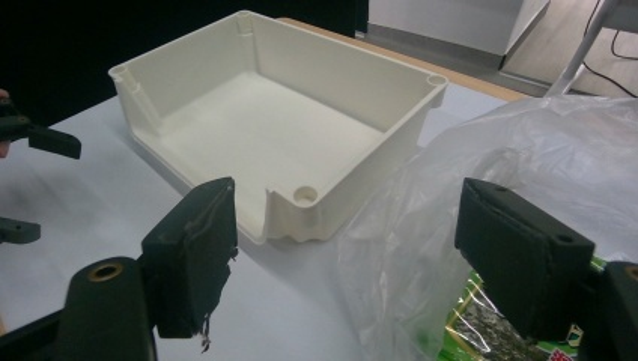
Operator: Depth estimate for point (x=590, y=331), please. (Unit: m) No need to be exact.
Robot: Point (x=590, y=331) sits about 0.06 metres away.
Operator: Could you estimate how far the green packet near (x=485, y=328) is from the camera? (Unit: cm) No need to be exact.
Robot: Its depth is about 21 centimetres.
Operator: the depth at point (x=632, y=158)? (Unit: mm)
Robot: I'd estimate 229 millimetres.
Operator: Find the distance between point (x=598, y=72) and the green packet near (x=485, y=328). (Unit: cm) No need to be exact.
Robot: Best guess: 185 centimetres.
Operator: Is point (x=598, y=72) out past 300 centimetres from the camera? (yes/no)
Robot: no
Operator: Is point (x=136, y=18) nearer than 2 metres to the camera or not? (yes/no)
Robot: yes
